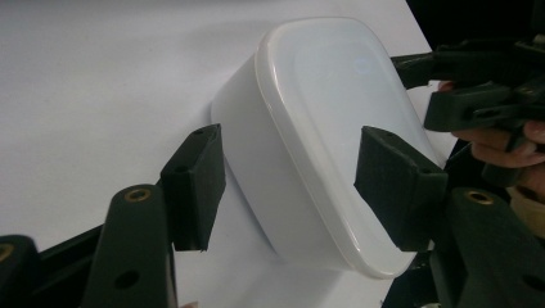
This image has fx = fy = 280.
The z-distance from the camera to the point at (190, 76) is 16.0 cm.
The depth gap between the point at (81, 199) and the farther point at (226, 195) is 4.2 cm.
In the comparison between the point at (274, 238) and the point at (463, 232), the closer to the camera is the point at (463, 232).
